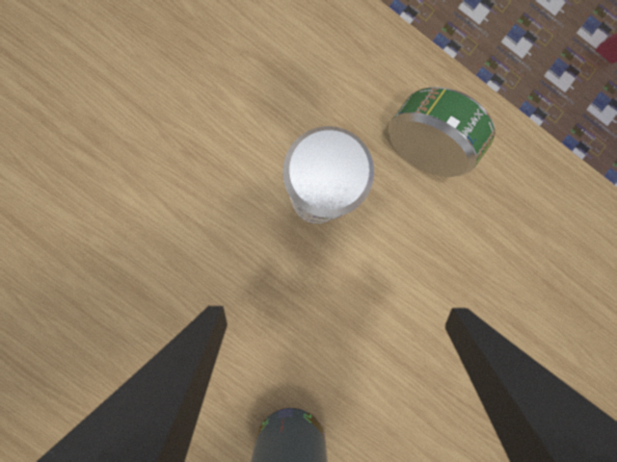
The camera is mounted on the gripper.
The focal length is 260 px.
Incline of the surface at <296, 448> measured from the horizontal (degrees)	90
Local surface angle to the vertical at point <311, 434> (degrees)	0
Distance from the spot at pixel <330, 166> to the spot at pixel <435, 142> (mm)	126
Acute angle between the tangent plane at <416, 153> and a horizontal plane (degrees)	90
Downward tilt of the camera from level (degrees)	89
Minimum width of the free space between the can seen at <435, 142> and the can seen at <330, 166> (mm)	65
